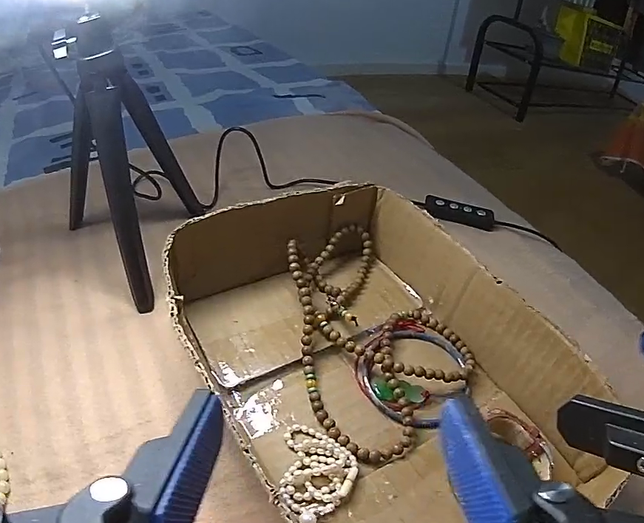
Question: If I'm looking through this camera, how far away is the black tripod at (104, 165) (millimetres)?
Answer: Approx. 275mm

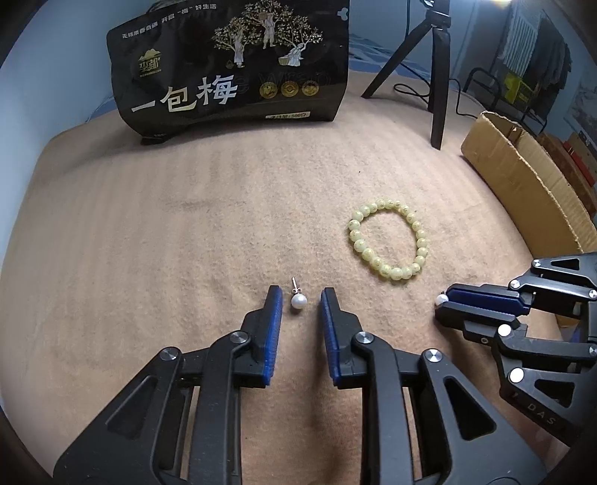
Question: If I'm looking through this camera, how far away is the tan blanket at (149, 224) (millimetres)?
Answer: Approx. 144mm

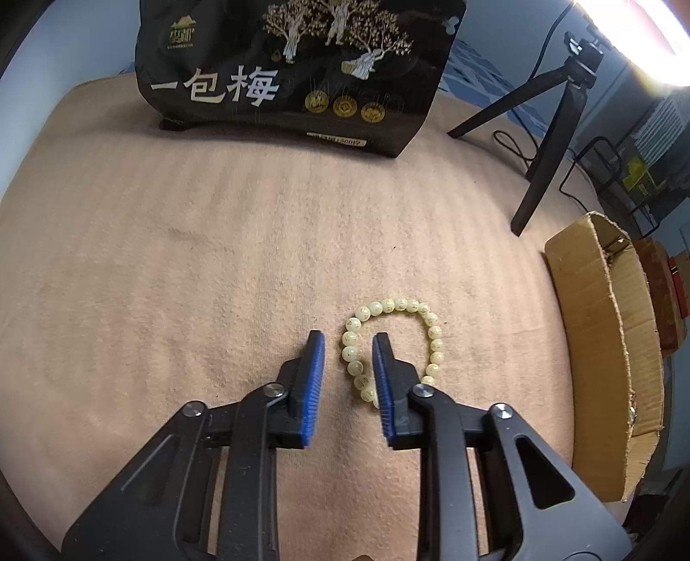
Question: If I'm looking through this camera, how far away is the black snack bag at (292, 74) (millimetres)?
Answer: Approx. 140mm

